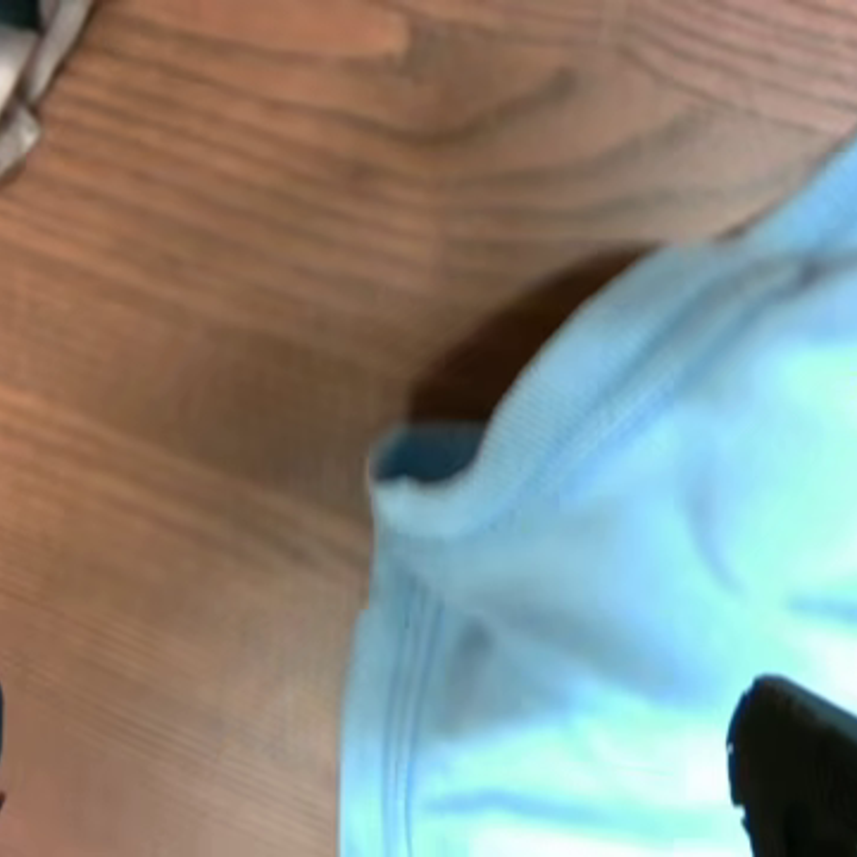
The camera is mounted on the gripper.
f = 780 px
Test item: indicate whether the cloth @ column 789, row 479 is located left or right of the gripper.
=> Right.
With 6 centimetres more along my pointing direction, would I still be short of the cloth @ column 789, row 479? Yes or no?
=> Yes.
